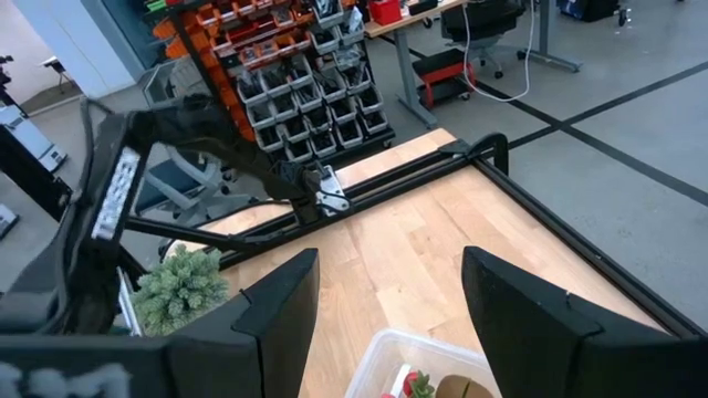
Query: What is the distance between the camera and the point at (600,159), in cm?
Result: 187 centimetres.
Query: If I drew a straight line from the point at (366,257) to the point at (106,63), how long would it be, in cm?
Result: 554 centimetres.
Query: depth from camera for the point at (366,257)
Give it in cm.
Result: 65 centimetres.
Query: From the point at (83,74), how far is the point at (600,159), in cm?
Result: 580 centimetres.
Query: I want to know how far the point at (404,125) is from the point at (333,149). Give it in cm.
Result: 61 centimetres.
